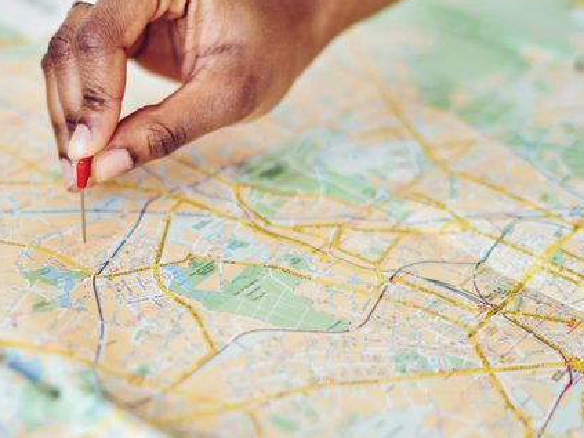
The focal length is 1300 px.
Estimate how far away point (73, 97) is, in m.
0.458
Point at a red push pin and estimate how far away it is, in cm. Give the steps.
Location: (82, 188)
Edges: (83, 158), (84, 243)
Size in the image = √((84 - 83)² + (243 - 158)²) = 85 px
True size ≈ 3.0 cm
Distance = focal length · true size / size in the image = 1300 · 3.0 / 85 = 45.9 cm
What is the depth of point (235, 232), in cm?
47.6
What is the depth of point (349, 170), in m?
0.518
